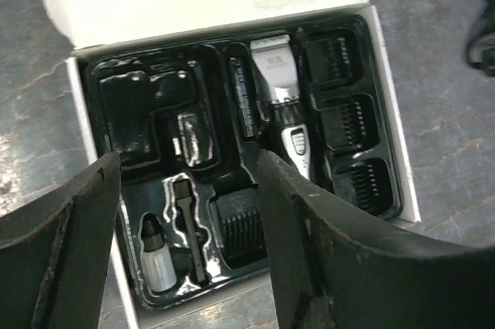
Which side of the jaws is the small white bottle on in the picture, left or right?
left

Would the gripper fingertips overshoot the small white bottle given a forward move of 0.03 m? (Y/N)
Y

